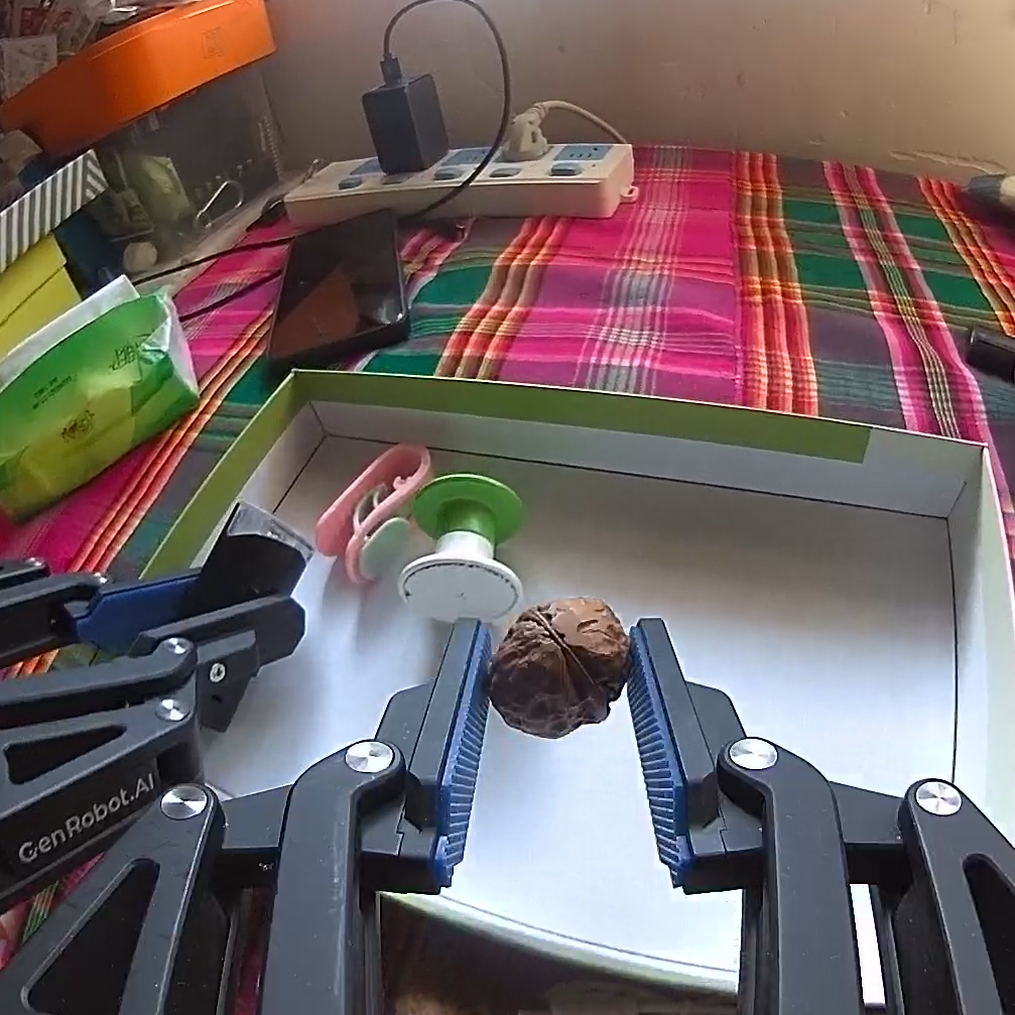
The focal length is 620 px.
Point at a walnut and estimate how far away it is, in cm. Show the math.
Location: (558, 662)
Endpoints: (491, 662), (624, 671)
Apparent size = sqrt((624 - 491)^2 + (671 - 662)^2) = 133 px
Real size ≈ 2.4 cm
Depth = focal length * real size / apparent size = 620 * 2.4 / 133 = 11.2 cm
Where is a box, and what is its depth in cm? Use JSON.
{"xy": [821, 567], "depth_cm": 17.4}
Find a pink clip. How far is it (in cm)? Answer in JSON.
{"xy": [391, 481], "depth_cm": 20.5}
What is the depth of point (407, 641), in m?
0.18
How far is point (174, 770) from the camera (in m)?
0.10
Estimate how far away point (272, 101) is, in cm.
49.3
